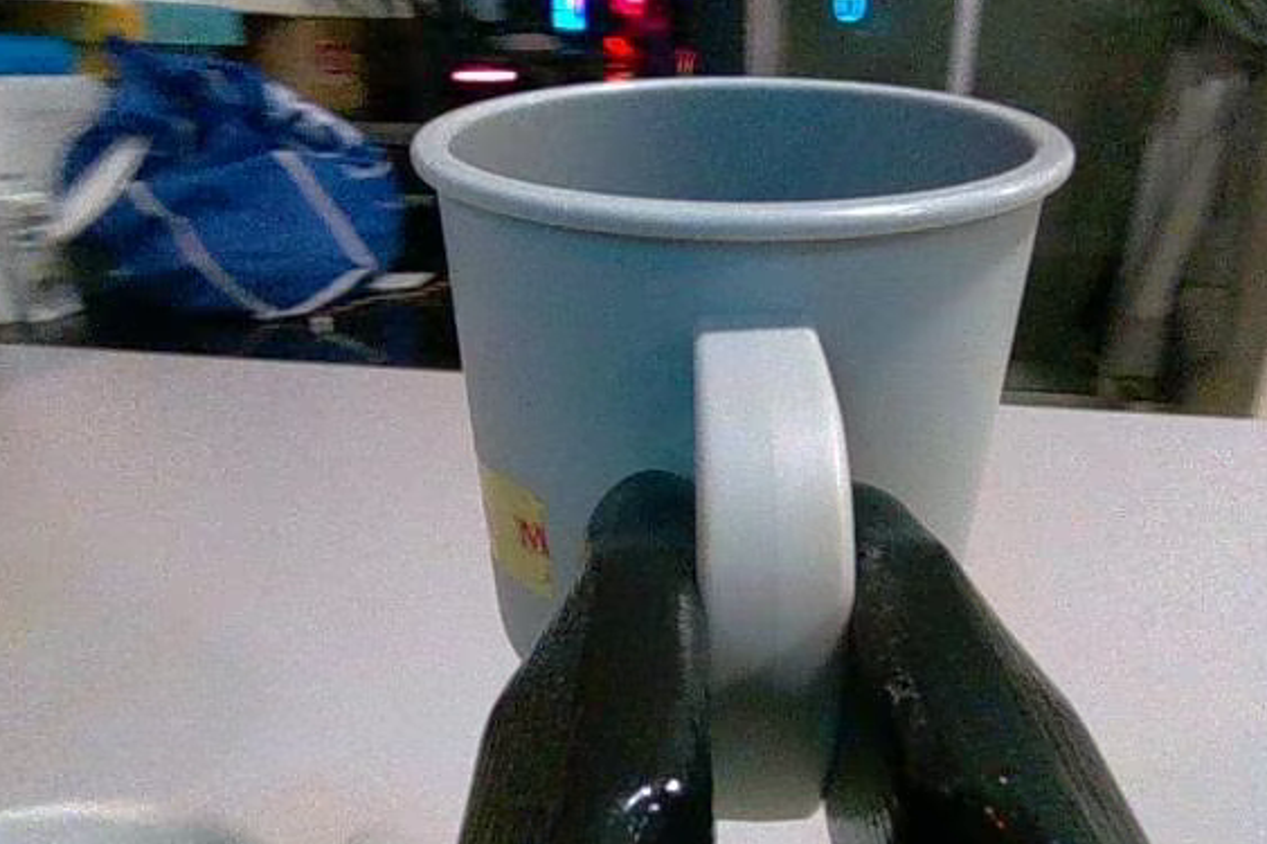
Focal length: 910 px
Need depth of the mug handle from the camera. (Unit: centimeters) Tell me briefly. -> Somewhere near 7.3 cm.
Longest visible extent of the mug handle? (Unit: centimeters) Answer in a sentence. -> It measures roughly 4.6 cm.
Give your best guess for how wide the mug handle is. (Unit: centimeters) Tell me briefly. -> 1.2 cm or so.
